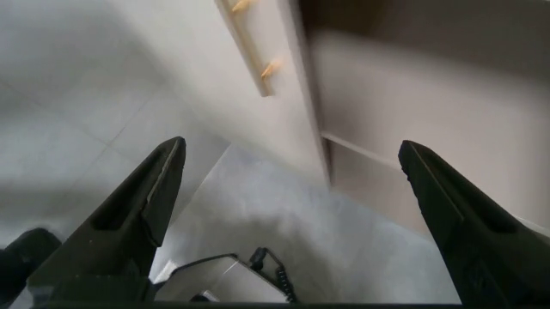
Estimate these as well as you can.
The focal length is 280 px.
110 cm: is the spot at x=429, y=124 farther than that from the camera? no
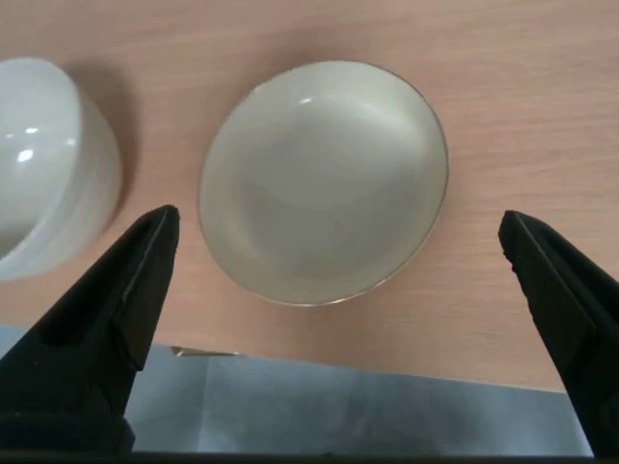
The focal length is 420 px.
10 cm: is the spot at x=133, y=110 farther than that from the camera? yes
